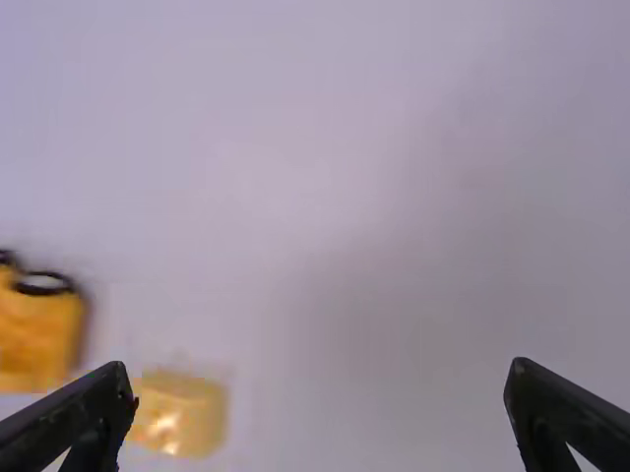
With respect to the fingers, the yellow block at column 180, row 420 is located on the left.
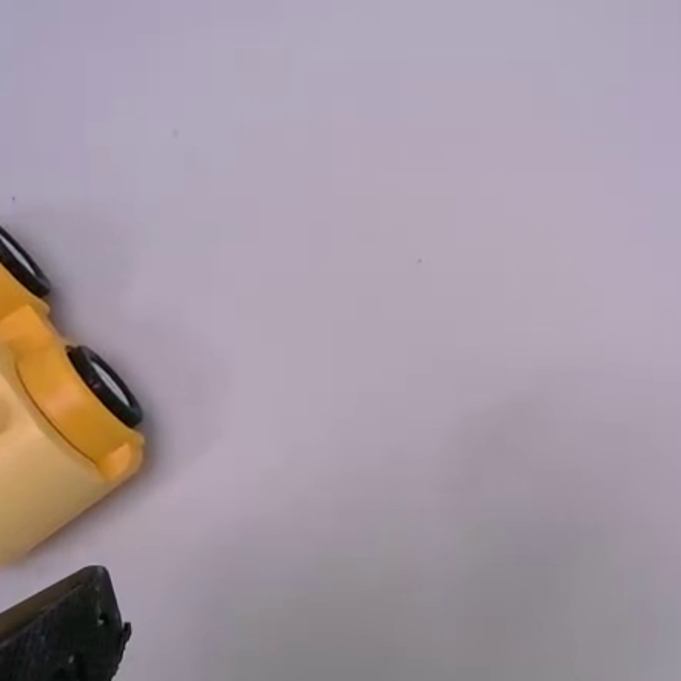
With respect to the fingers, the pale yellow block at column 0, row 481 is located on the left.
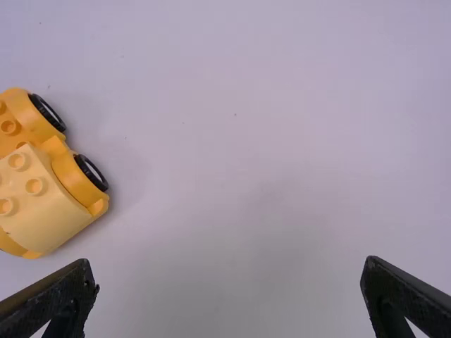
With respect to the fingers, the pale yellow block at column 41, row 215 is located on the left.
